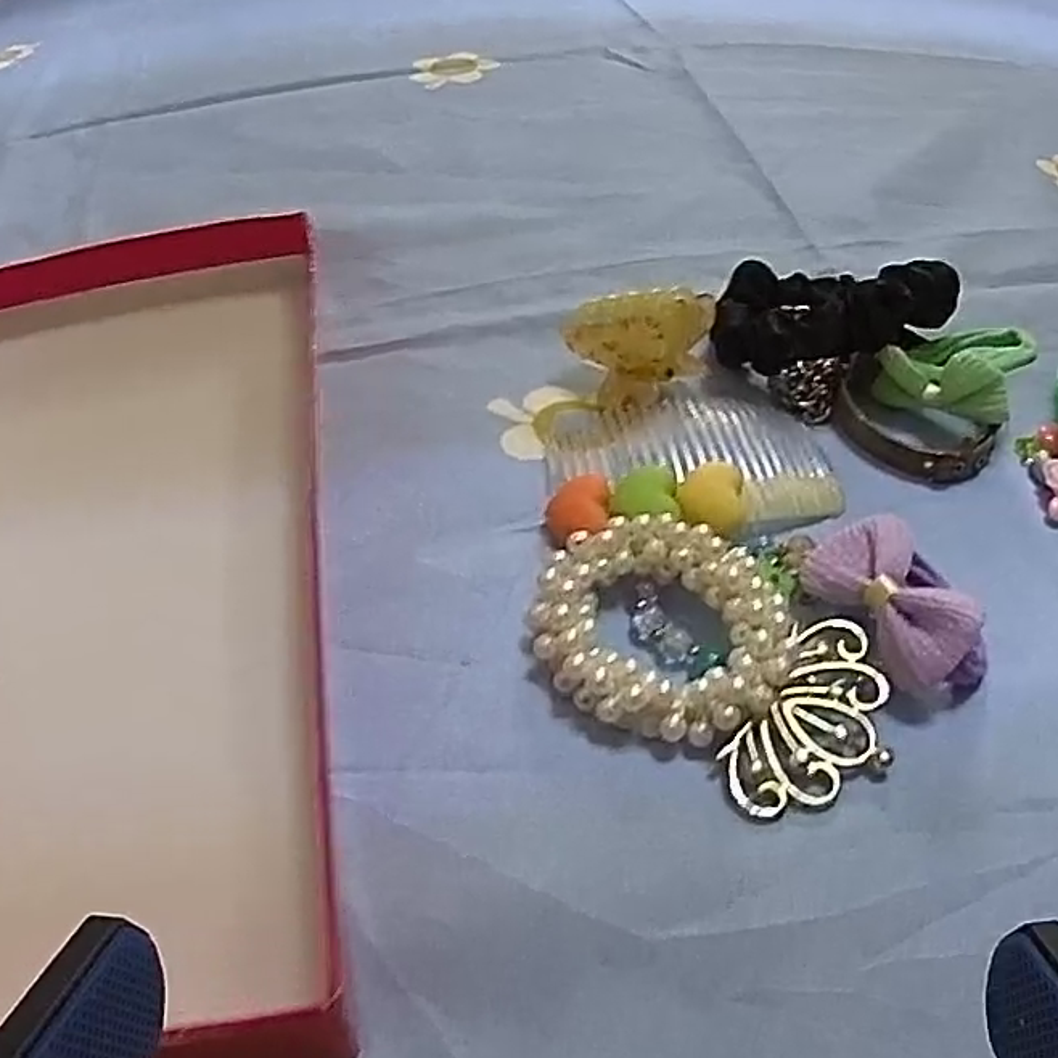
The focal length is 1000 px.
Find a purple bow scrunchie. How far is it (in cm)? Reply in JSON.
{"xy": [865, 571], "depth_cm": 23.6}
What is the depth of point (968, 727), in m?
0.222
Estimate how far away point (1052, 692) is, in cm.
22.9
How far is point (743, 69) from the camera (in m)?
0.467
